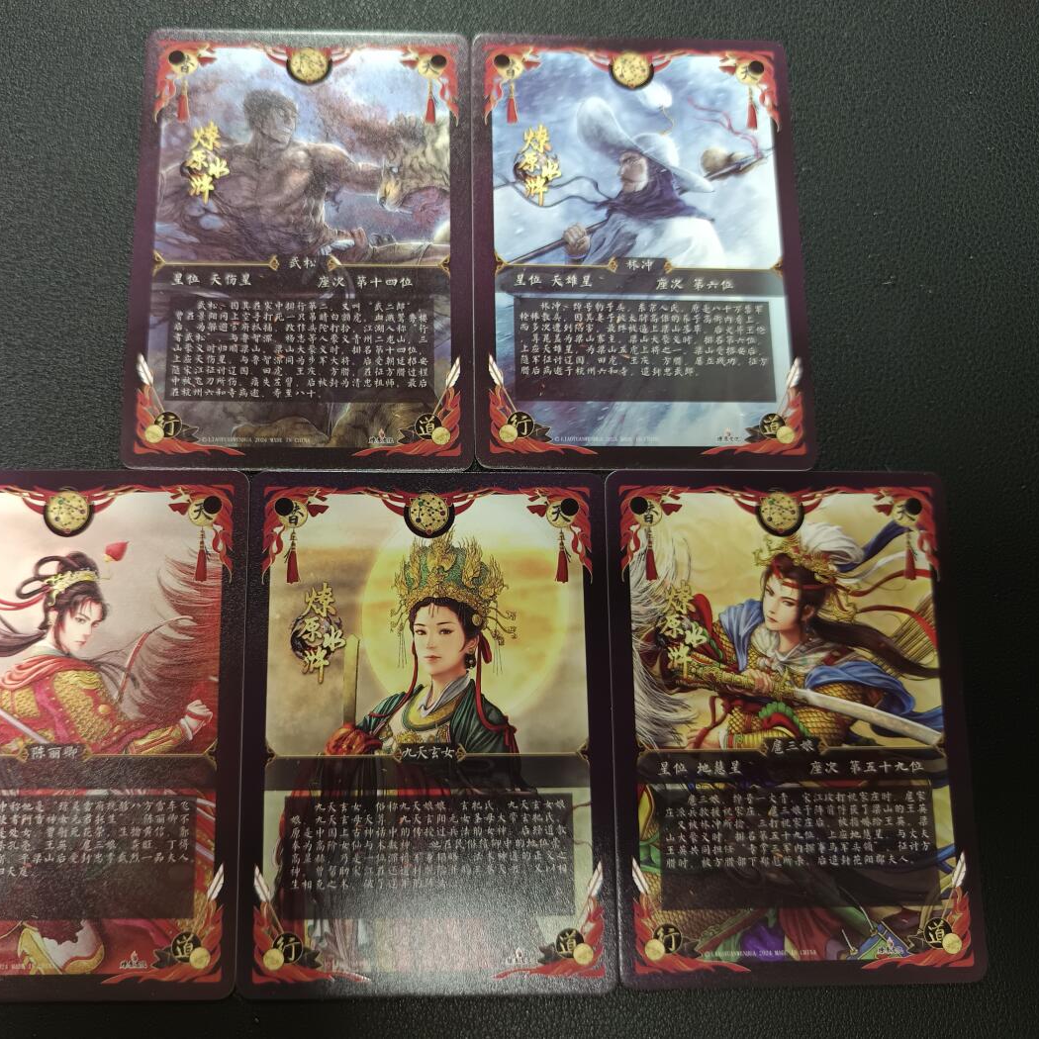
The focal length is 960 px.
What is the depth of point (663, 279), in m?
0.182
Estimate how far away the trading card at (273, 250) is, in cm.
18.1
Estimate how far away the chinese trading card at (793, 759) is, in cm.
16.8
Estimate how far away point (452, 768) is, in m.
0.166
